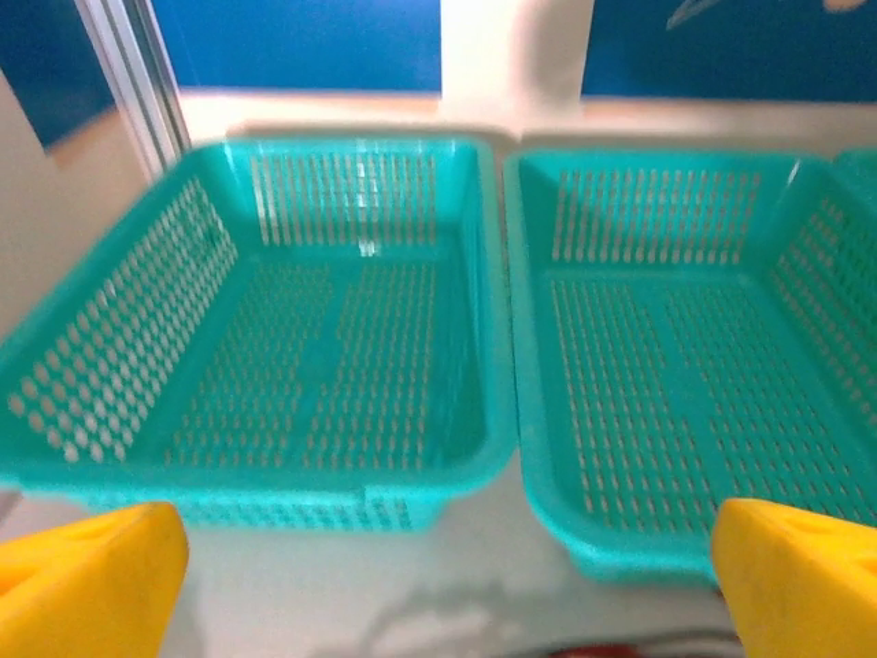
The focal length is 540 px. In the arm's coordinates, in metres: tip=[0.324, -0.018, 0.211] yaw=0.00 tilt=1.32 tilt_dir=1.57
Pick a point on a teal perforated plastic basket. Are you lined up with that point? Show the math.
Teal perforated plastic basket: pixel (278, 350)
Where the gripper would land if it went straight down: below the picture
Offset right in the picture ≈ -0.127 m
Offset up in the picture ≈ 0.260 m
Picture right, in the arm's axes = (cos(yaw), sin(yaw)) = (cos(0.00), sin(0.00)) = (1.000, 0.000)
Picture up, in the arm's axes = (-sin(yaw), cos(yaw)) = (0.000, 1.000)
Move = offset right × picture right + offset up × picture up = -0.127 × (1.000, 0.000) + 0.260 × (0.000, 1.000) = (-0.127, 0.260) m
Goal = tip + move = (0.324, -0.018) + (-0.127, 0.260) = (0.197, 0.242) m
Distance to move = √((-0.127)² + 0.260²) = 0.289 m
Lined up (within 0.02 m)? 0.289 ≥ 0.02, so no
